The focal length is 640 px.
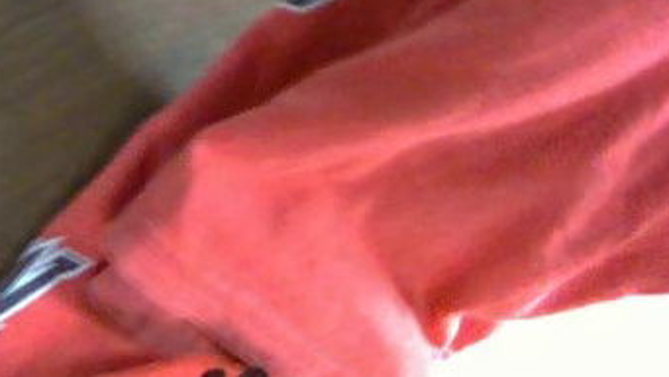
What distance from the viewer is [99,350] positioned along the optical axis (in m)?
0.197

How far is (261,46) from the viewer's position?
20.8 cm

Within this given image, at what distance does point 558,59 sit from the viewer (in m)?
0.166

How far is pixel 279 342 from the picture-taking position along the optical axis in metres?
0.210

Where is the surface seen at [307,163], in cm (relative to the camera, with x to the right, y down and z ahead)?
(-0.9, -0.7, 19.0)

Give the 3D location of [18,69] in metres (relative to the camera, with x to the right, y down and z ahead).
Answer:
(-0.107, -0.040, 0.202)

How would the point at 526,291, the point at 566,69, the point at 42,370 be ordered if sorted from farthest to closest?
the point at 526,291, the point at 42,370, the point at 566,69

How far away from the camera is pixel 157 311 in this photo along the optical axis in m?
0.201

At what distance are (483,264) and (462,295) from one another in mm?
15

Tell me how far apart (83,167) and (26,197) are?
22mm

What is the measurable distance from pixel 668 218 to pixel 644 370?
0.814ft

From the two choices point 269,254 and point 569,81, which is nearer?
point 569,81

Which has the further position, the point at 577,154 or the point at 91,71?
the point at 91,71

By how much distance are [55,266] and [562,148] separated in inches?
6.13

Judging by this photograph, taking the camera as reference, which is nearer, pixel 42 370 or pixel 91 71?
pixel 42 370

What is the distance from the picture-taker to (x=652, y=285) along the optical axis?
0.685 feet

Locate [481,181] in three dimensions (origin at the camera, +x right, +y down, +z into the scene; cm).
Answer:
(4.3, -0.2, 20.0)

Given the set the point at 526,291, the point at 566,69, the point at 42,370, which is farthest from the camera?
the point at 526,291

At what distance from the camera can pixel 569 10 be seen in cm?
16.3

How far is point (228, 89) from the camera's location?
0.697ft

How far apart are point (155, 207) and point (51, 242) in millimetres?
38

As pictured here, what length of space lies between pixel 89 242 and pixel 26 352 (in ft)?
0.127

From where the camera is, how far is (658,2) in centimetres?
16.0
